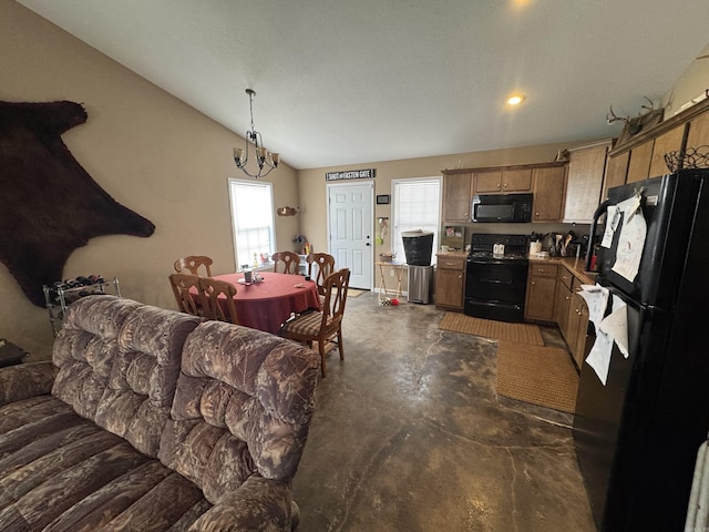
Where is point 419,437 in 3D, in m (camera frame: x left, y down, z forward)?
(-0.45, 1.18, 1.92)

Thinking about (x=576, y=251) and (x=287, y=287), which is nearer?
(x=287, y=287)

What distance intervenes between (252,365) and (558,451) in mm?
2023

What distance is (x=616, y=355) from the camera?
4.25 ft

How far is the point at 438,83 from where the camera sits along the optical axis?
107 inches

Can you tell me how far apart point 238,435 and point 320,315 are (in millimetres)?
1841

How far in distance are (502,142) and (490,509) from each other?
4060mm

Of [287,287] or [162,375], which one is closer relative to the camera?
[162,375]

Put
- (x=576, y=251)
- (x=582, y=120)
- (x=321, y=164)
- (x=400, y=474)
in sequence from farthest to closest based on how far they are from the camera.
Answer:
(x=321, y=164)
(x=576, y=251)
(x=582, y=120)
(x=400, y=474)

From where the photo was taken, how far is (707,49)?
2.03m

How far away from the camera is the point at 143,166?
3.12 m

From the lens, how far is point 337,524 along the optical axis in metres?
1.39

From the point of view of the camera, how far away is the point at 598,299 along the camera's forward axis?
59.0 inches

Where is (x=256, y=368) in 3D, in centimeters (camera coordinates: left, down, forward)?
(38, 40, 109)

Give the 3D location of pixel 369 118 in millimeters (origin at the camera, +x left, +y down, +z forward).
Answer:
(-185, -1834, 3461)

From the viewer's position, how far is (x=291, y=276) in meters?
3.19

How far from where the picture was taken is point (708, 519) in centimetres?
100

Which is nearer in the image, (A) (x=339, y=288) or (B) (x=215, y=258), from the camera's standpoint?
(A) (x=339, y=288)

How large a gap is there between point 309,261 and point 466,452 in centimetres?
246

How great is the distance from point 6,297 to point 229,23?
2.89 m

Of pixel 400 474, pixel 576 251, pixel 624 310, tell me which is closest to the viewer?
pixel 624 310

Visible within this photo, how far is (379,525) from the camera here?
1.38 m

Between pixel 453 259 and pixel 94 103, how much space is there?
4.50m
